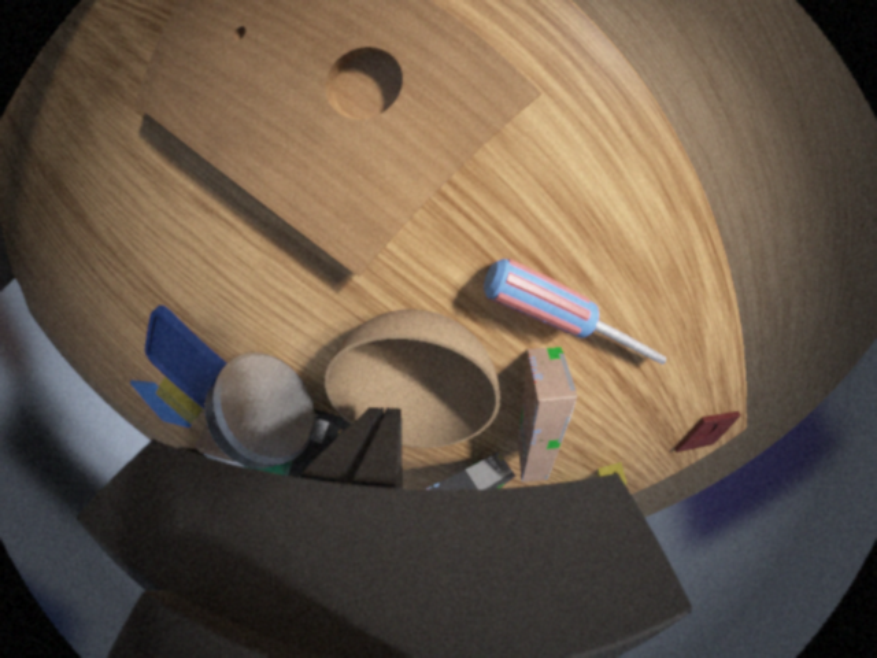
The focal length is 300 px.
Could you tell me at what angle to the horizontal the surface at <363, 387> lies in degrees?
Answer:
64
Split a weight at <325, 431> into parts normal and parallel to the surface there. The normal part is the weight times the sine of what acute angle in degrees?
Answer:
0
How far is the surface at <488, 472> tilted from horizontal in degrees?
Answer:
90
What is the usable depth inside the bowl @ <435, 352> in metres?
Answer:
0.043
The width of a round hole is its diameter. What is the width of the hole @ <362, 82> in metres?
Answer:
0.032
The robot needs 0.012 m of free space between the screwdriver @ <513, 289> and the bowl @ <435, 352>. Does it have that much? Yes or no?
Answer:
yes
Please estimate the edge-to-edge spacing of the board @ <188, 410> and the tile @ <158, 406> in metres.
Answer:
0.023
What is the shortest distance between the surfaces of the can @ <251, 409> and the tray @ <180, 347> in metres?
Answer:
0.032
